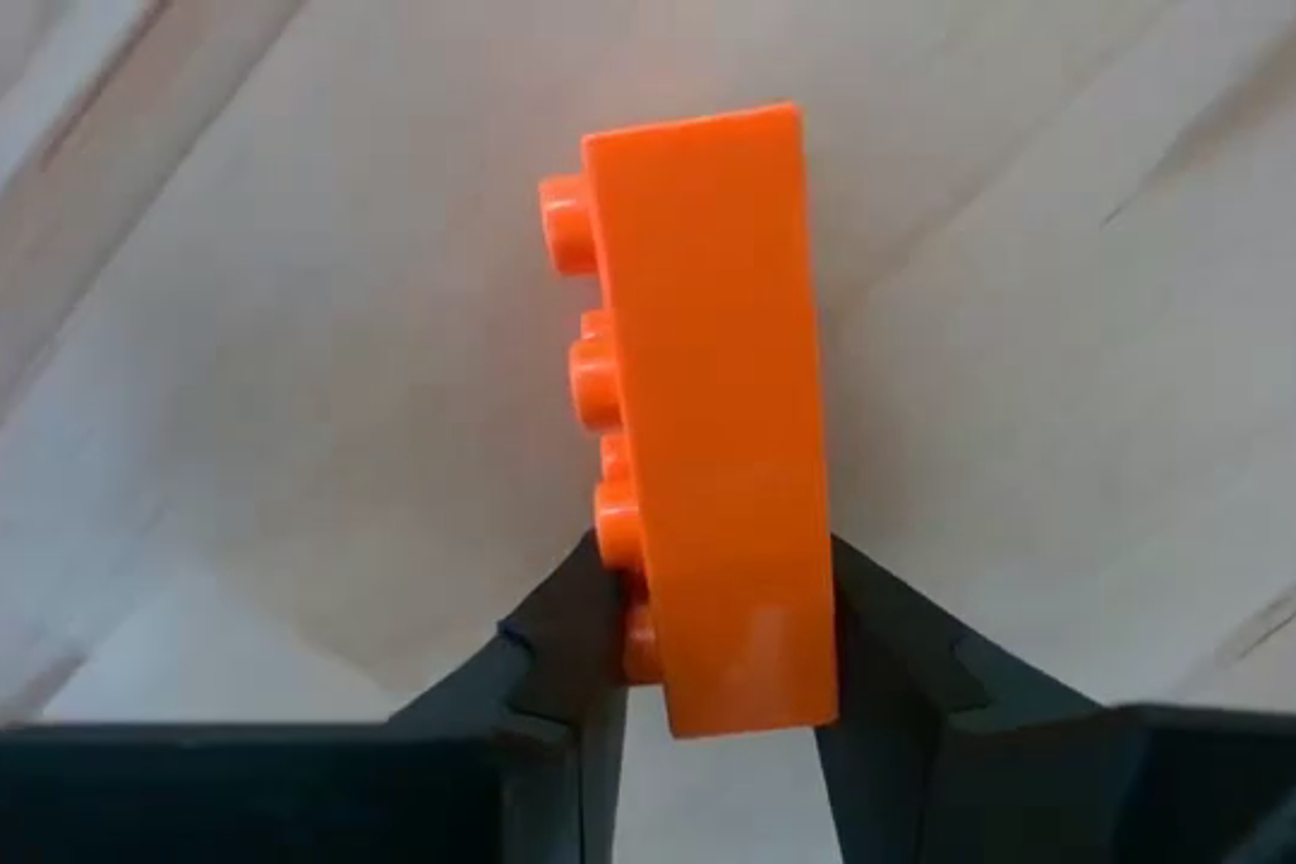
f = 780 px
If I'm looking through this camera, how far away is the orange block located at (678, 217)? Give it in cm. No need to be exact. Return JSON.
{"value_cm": 7}

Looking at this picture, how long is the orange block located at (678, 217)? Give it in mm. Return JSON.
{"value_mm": 63}

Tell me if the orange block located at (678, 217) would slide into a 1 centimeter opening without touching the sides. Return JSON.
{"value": false}

